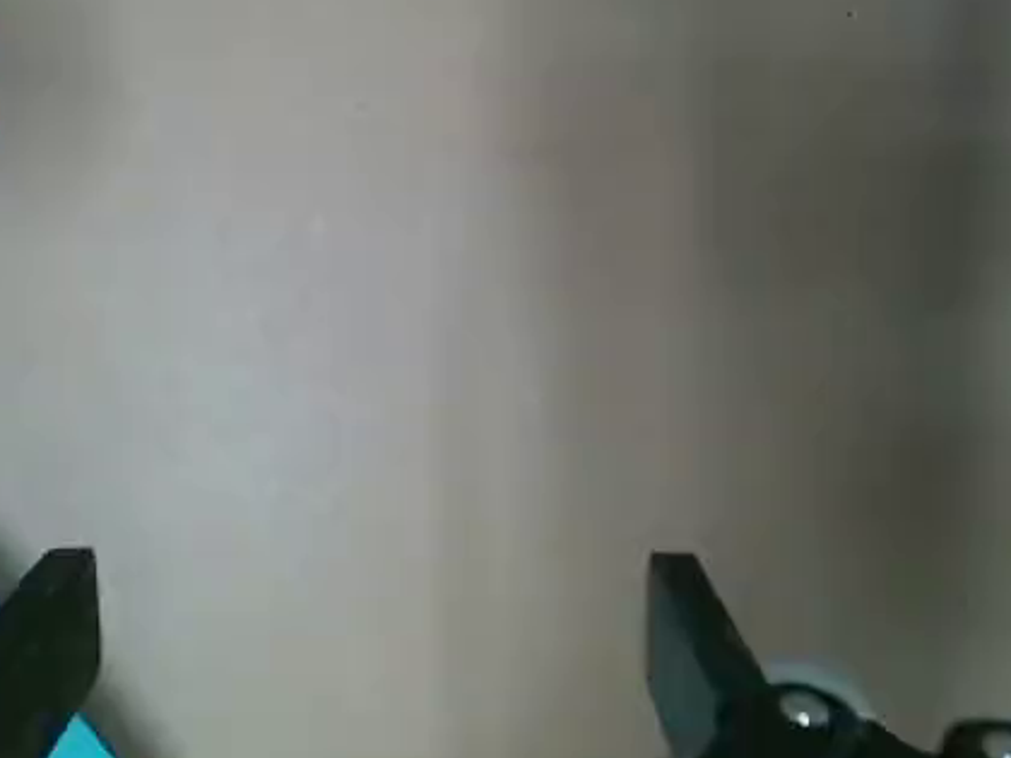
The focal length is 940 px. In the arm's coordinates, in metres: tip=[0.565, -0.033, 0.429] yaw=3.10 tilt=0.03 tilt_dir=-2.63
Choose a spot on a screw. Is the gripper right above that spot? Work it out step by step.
Screw: pixel (1004, 744)
Where the gripper would land: (410, 266)
Gap right in the picture ≈ 0.064 m
Gap up in the picture ≈ 0.011 m, ignoring height (the point only appears below the landing spot because of the viewpoint)
Picture right, in the arm's axes = (cos(yaw), sin(yaw)) = (cos(3.10), sin(3.10)) = (-0.999, 0.042)
Picture up, in the arm's axes = (-sin(yaw), cos(yaw)) = (-0.042, -0.999)
Move = gap right × picture right + gap up × picture up = 0.064 × (-0.999, 0.042) + 0.011 × (-0.042, -0.999) = (-0.064, -0.008) m
Target = tip + move = (0.565, -0.033) + (-0.064, -0.008) = (0.501, -0.041) m
Distance to move = √((-0.064)² + (-0.008)²) = 0.064 m
Lined up (within 0.02 m)? 0.064 ≥ 0.02, so no
